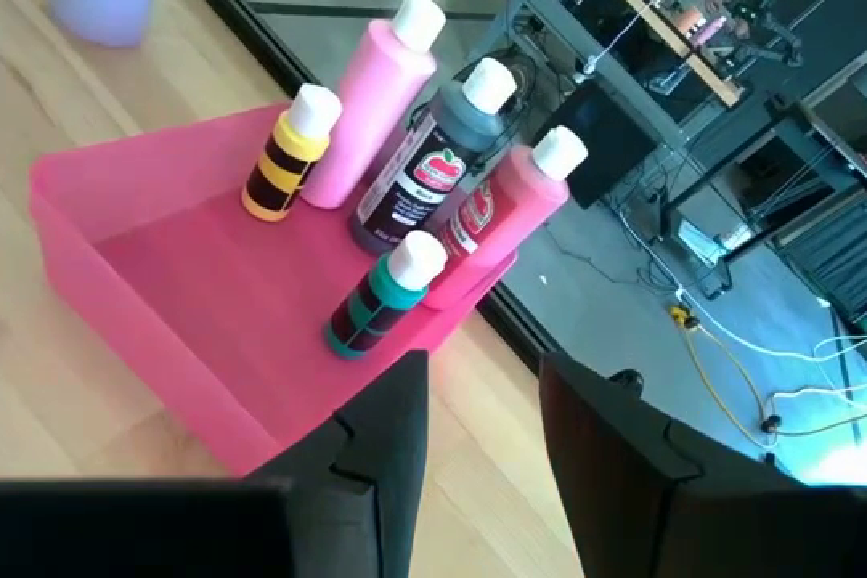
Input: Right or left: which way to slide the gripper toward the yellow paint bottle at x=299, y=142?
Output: left
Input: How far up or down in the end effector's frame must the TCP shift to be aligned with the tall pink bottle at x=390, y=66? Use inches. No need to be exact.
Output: up: 3 in
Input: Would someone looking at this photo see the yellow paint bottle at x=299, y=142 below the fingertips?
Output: no
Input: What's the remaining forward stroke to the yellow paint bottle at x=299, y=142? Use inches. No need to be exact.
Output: 9 in
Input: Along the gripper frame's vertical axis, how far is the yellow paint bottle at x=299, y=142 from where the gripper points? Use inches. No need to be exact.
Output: up: 1 in
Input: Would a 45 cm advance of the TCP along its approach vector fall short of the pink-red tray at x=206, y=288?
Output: no
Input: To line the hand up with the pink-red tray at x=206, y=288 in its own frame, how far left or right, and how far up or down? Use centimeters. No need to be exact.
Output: left: 15 cm, down: 6 cm
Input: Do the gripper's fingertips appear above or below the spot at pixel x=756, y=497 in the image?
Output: above
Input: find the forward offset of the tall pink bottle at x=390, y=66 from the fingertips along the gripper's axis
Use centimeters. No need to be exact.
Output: 25 cm
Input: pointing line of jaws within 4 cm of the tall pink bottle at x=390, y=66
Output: no
